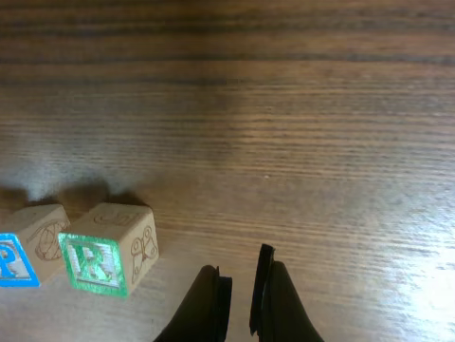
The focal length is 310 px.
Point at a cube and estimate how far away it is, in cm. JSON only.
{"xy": [108, 242], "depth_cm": 12.5}
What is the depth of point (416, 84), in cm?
10.4
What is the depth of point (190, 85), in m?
0.125
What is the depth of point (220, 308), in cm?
8.0
